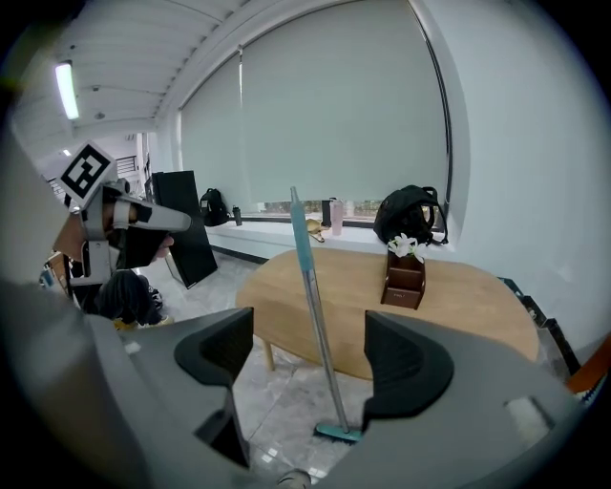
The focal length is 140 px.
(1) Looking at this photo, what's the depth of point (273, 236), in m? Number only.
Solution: 1.231
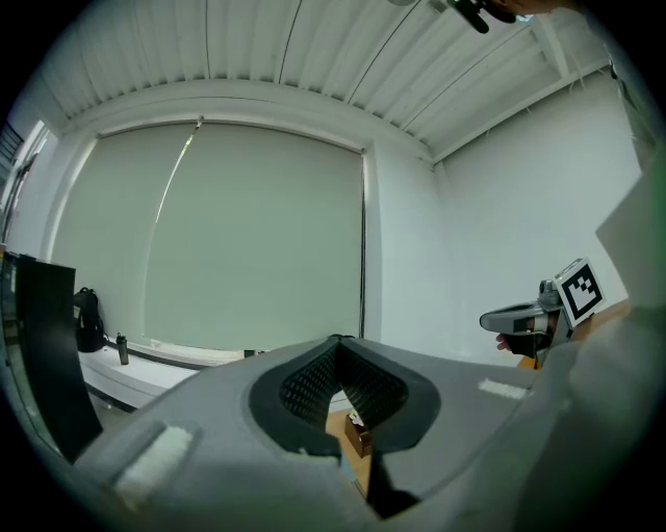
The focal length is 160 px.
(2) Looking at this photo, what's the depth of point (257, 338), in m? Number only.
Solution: 0.977
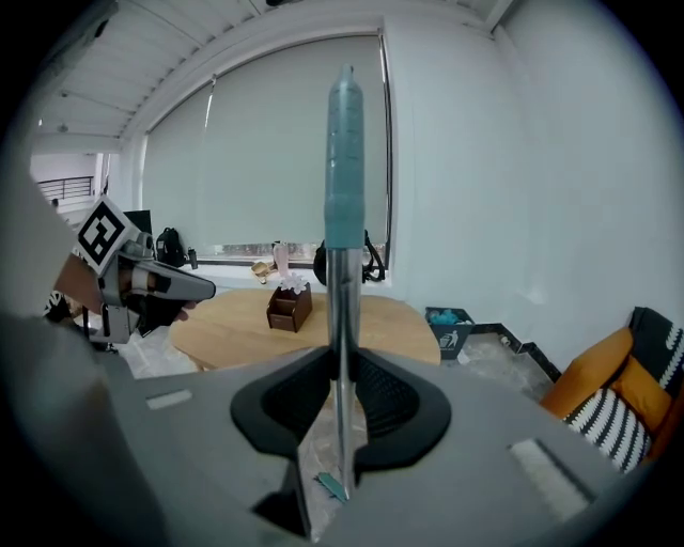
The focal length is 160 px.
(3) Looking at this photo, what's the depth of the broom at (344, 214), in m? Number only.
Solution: 0.084
